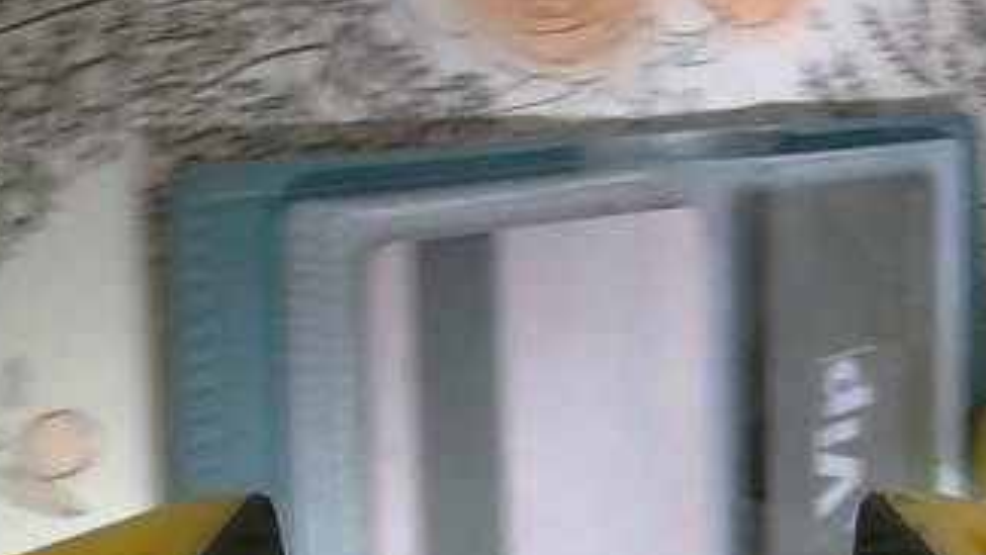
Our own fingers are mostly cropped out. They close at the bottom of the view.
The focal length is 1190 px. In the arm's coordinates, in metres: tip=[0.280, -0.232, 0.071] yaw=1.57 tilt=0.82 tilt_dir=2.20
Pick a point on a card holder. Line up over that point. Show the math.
Card holder: at (216, 356)
Spot straight below the gripper: (274, 429)
Gap right in the image ≈ -0.004 m
Gap up in the image ≈ 0.008 m
Image right, in the arm's axes = (cos(yaw), sin(yaw)) = (cos(1.57), sin(1.57)) = (0.001, 1.000)
Image up, in the arm's axes = (-sin(yaw), cos(yaw)) = (-1.000, 0.001)
Move = gap right × image right + gap up × image up = -0.004 × (0.001, 1.000) + 0.008 × (-1.000, 0.001) = (-0.008, -0.004) m
New position = tip + move = (0.280, -0.232) + (-0.008, -0.004) = (0.272, -0.236) m
Length of the move = √((-0.008)² + (-0.004)²) = 0.009 m
Lined up before the move (within 0.02 m)? 0.009 < 0.02, so yes
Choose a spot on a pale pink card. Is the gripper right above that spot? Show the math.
Pale pink card: at (584, 450)
Spot straight below the gripper: (274, 429)
Gap right in the image ≈ 0.042 m
Gap up in the image ≈ -0.009 m
Image right, in the arm's axes = (cos(yaw), sin(yaw)) = (cos(1.57), sin(1.57)) = (0.001, 1.000)
Image up, in the arm's axes = (-sin(yaw), cos(yaw)) = (-1.000, 0.001)
Move = gap right × image right + gap up × image up = 0.042 × (0.001, 1.000) + (-0.009) × (-1.000, 0.001) = (0.009, 0.042) m
New position = tip + move = (0.280, -0.232) + (0.009, 0.042) = (0.289, -0.190) m
Length of the move = √(0.009² + 0.042²) = 0.043 m
Lined up (within 0.02 m)? 0.043 ≥ 0.02, so no
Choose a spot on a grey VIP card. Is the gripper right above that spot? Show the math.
Grey VIP card: at (838, 392)
Spot straight below the gripper: (274, 429)
Gap right in the image ≈ 0.096 m
Gap up in the image ≈ -0.011 m (measured in the arm's xy plane; from this camera angle, the point appears above the landing spot)
Image right, in the arm's axes = (cos(yaw), sin(yaw)) = (cos(1.57), sin(1.57)) = (0.001, 1.000)
Image up, in the arm's axes = (-sin(yaw), cos(yaw)) = (-1.000, 0.001)
Move = gap right × image right + gap up × image up = 0.096 × (0.001, 1.000) + (-0.011) × (-1.000, 0.001) = (0.011, 0.096) m
New position = tip + move = (0.280, -0.232) + (0.011, 0.096) = (0.291, -0.136) m
Length of the move = √(0.011² + 0.096²) = 0.097 m
Lined up (within 0.02 m)? 0.097 ≥ 0.02, so no
